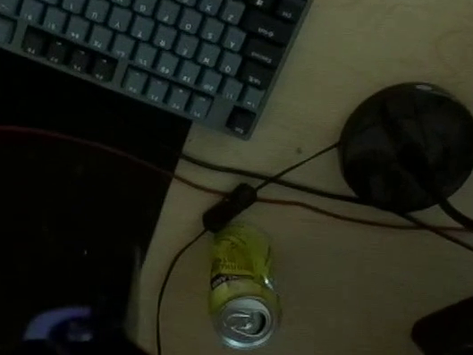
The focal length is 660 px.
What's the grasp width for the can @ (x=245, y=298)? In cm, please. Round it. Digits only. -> 5
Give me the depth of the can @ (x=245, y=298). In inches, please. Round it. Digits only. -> 21
